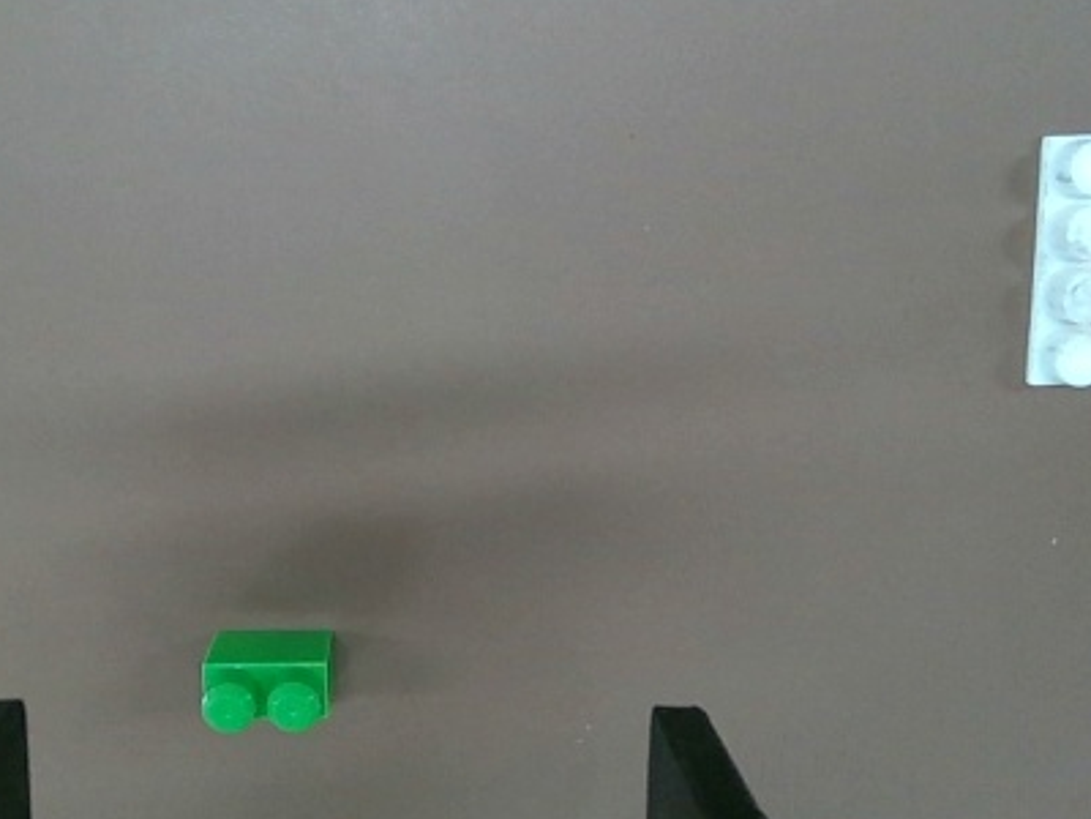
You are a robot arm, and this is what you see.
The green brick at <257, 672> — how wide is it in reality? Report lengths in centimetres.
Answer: Roughly 4.5 cm.
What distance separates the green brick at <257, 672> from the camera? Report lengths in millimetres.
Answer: Somewhere near 528 mm.
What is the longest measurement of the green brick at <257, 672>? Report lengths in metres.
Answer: It measures roughly 0.064 m.
